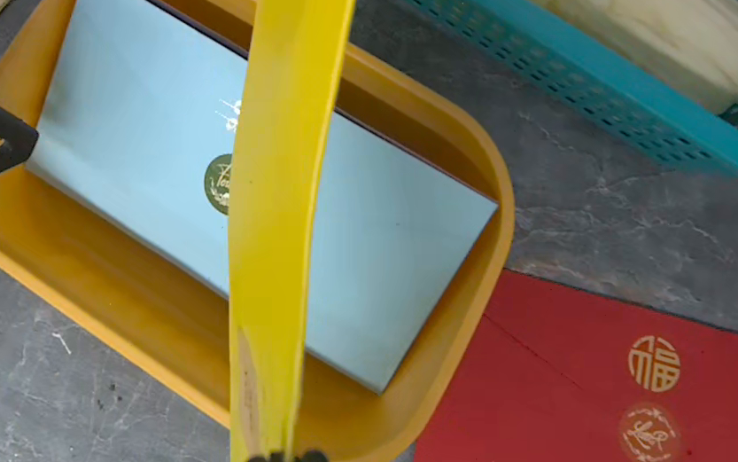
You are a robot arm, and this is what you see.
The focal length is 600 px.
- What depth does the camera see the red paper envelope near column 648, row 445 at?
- approx. 341 mm
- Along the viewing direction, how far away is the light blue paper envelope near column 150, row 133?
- approx. 276 mm
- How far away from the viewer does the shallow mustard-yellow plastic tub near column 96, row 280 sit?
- approx. 280 mm
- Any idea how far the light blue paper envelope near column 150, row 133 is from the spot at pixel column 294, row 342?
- approx. 217 mm
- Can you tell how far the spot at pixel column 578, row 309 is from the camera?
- approx. 343 mm
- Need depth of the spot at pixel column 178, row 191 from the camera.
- approx. 283 mm
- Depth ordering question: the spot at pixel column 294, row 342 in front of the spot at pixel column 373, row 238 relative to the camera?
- yes
